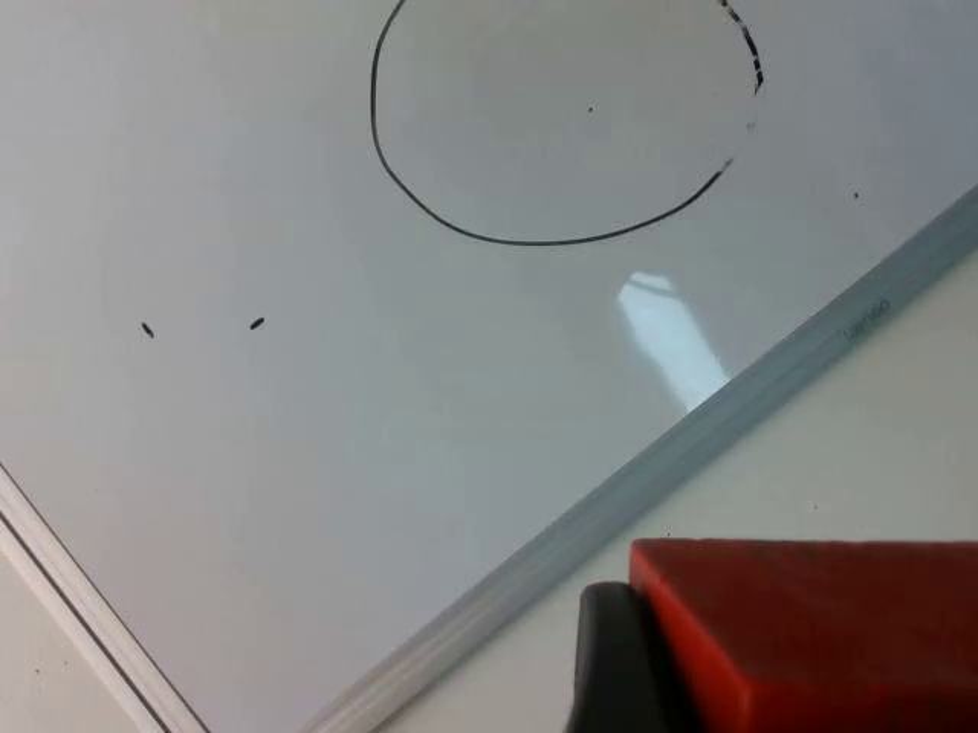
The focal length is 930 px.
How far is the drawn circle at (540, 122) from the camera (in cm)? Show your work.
True size: about 14.3 cm
Opposite edges: (372, 122), (752, 122)
Apparent size = 752 - 372 = 380 px
Distance = focal length * true size / apparent size = 930 * 14.3 / 380 = 35.0 cm
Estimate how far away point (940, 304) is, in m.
0.366
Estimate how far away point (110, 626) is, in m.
0.325
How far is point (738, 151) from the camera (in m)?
0.356
